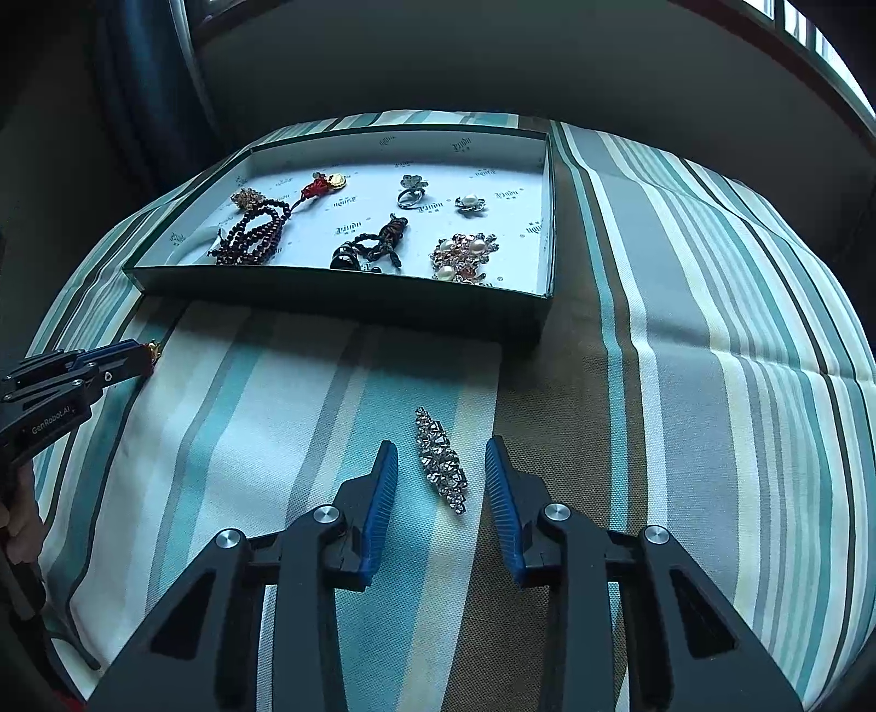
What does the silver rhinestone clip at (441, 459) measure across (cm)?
1.4

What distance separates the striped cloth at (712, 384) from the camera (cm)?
13.2

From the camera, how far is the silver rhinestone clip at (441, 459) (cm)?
12.2

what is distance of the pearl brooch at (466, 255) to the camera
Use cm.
16.5

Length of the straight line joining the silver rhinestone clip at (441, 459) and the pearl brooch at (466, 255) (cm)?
10.2

